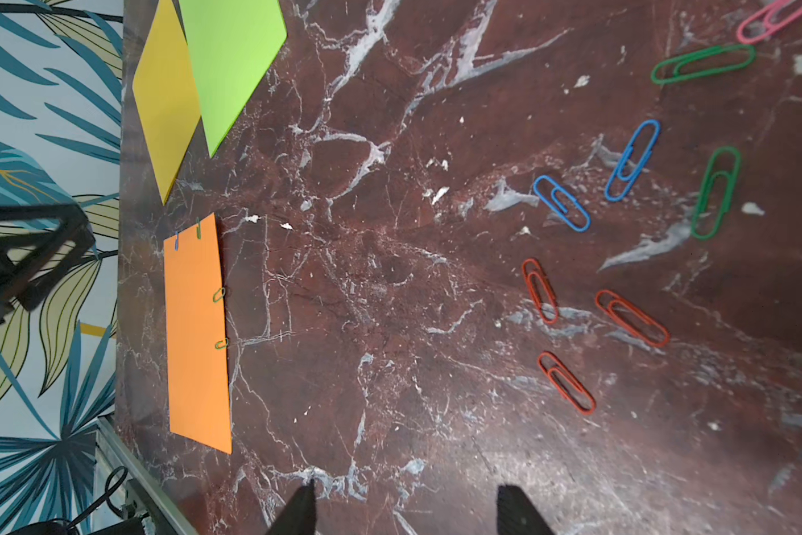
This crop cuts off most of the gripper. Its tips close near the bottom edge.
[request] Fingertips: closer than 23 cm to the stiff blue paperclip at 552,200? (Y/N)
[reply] Y.
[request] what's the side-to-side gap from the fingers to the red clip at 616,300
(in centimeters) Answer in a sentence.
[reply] The TCP must translate sideways to align with the red clip at 616,300, by 8.1 cm right.
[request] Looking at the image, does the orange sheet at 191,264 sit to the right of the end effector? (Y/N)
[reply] N.
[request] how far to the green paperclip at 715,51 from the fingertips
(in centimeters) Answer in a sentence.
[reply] Right now, the green paperclip at 715,51 is 16.6 cm from the gripper tips.
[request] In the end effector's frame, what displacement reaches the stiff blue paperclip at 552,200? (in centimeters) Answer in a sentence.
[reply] The gripper should go 6.2 cm right, 4.5 cm up and 10.2 cm forward.
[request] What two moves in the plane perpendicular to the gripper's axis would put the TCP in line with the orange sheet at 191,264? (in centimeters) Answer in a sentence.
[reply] It's 22.8 cm left and 7.4 cm down in the gripper's frame.
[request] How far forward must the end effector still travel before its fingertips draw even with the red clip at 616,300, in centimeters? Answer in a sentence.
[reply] Depth-wise, along the approach, the red clip at 616,300 lies in front of the fingers by 6.8 cm.
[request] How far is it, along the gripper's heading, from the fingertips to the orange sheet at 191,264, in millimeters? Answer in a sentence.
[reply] The approach-axis offset between the TCP and the orange sheet at 191,264 is 310 mm.
